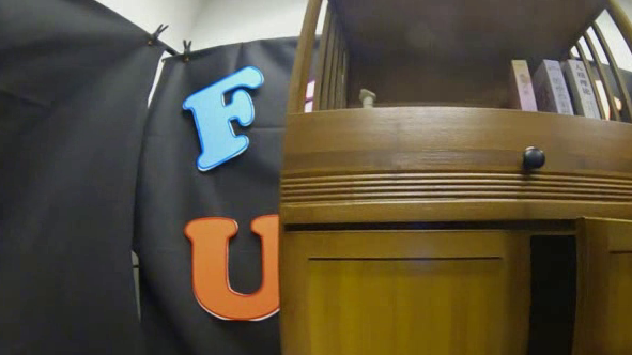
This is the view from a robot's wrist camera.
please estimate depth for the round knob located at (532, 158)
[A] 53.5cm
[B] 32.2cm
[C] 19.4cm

B

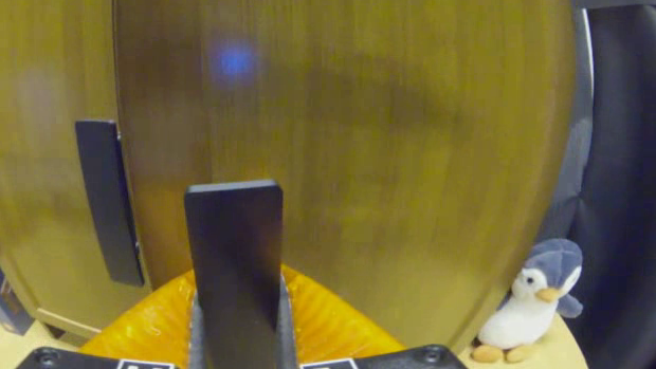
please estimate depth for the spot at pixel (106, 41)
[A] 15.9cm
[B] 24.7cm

A

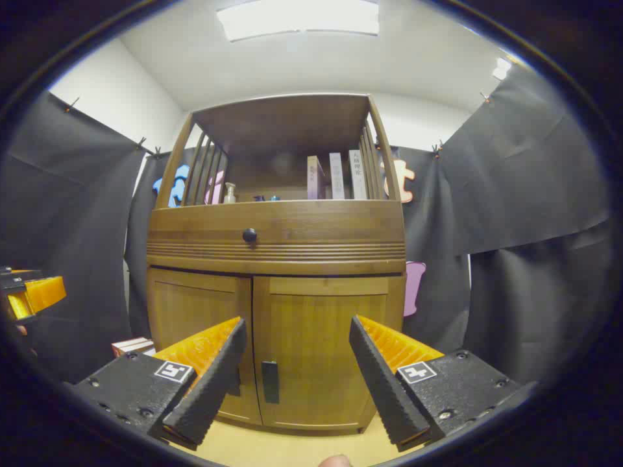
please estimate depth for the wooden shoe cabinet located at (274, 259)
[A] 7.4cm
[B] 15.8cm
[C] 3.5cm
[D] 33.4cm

D

